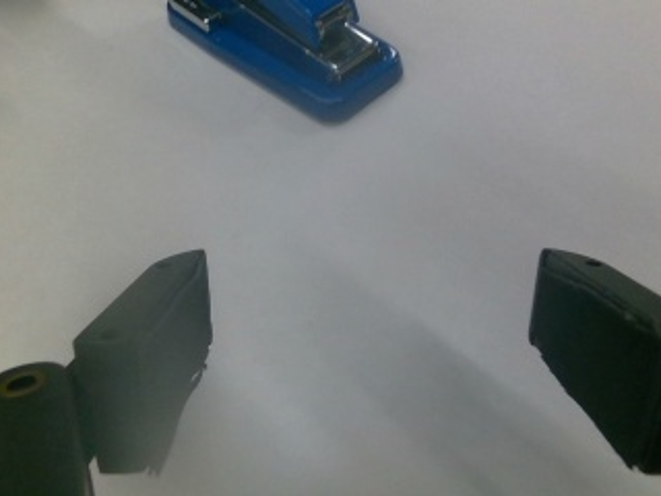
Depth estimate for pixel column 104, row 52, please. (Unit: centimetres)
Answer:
23 centimetres
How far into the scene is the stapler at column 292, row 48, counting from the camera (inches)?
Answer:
8 inches
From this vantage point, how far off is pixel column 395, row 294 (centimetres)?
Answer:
15 centimetres
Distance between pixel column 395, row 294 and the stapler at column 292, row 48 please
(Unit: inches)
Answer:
5 inches
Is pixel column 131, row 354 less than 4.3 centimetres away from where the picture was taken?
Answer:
nope
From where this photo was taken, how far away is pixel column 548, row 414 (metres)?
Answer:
0.12 metres
